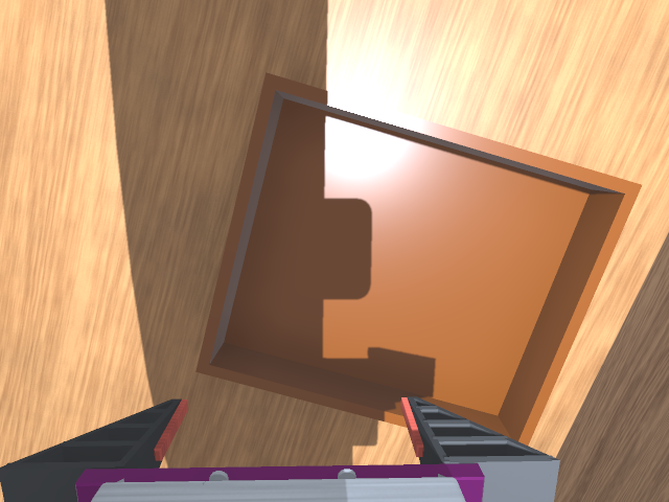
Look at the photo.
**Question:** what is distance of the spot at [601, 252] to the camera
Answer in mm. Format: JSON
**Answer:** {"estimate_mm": 269}

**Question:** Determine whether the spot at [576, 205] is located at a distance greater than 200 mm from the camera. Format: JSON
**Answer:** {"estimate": true}

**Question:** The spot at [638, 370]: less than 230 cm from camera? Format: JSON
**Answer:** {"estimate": true}

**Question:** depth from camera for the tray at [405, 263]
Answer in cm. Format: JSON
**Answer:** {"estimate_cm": 31.0}

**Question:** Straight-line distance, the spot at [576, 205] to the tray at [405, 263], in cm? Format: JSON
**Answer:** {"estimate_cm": 12.7}

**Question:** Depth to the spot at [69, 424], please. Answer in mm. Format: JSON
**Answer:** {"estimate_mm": 346}

